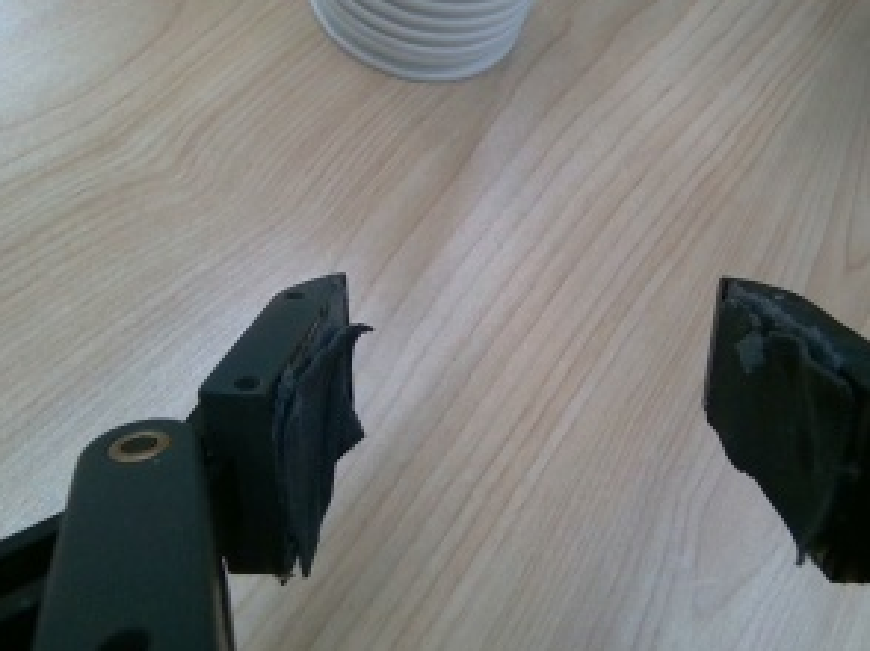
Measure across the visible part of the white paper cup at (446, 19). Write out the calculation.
Real size ≈ 6.5 cm
Opposite edges: (318, 19), (525, 19)
Size in the image = 525 - 318 = 207 px
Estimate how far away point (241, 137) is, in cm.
18.0
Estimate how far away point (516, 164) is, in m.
0.20
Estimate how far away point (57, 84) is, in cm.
17.4
